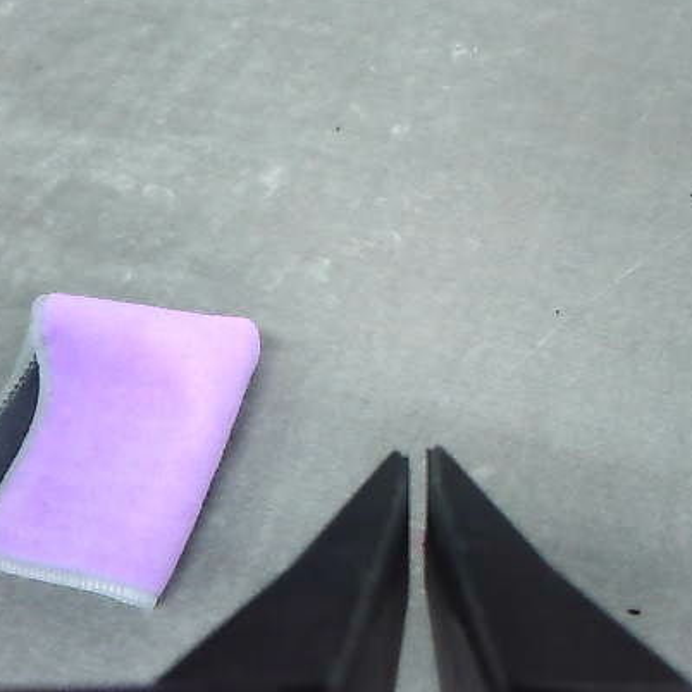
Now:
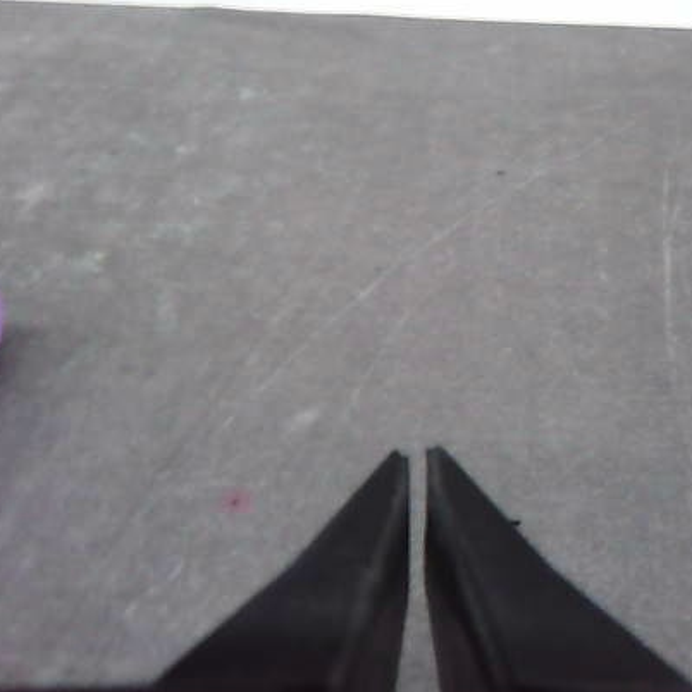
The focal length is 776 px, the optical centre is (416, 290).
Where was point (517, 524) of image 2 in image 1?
[636, 613]
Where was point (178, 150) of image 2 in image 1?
[393, 130]
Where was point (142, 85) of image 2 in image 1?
[362, 30]
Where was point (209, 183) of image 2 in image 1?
[418, 179]
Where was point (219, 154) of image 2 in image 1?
[429, 139]
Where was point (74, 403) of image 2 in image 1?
[310, 425]
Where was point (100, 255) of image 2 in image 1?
[327, 262]
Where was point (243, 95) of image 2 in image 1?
[455, 53]
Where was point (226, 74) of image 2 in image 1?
[441, 20]
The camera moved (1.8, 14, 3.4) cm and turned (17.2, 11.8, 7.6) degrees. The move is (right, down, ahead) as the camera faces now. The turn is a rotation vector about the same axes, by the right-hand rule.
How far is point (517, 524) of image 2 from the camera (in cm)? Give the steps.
In image 1: (636, 613)
Lens distortion: small
Corrected for the turn = (636, 613) rotated by (-17.2, -11.8, -7.6) degrees = (557, 882)
Shift in y = 882 - 524 = 358 px
Pixels from centre = 882 - 290 = 592 px
Depth = (focal length * move down - pixels from centre * move ahead) / shift = (776 * 14 - 592 * 3.4) / 358 = (10864 - 2012.8) / 358 = 8851.2 / 358 = 24.7 cm
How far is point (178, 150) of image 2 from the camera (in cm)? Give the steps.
In image 1: (393, 130)
Lens distortion: small
Corrected for the turn = (393, 130) rotated by (-17.2, -11.8, -7.6) degrees = (225, 380)
Shift in y = 380 - 150 = 230 px
Pixels from centre = 380 - 290 = 90 px
Depth = (focal length * move down - pixels from centre * move ahead) / shift = (776 * 14 - 90 * 3.4) / 230 = (10864 - 306) / 230 = 10558 / 230 = 45.9 cm
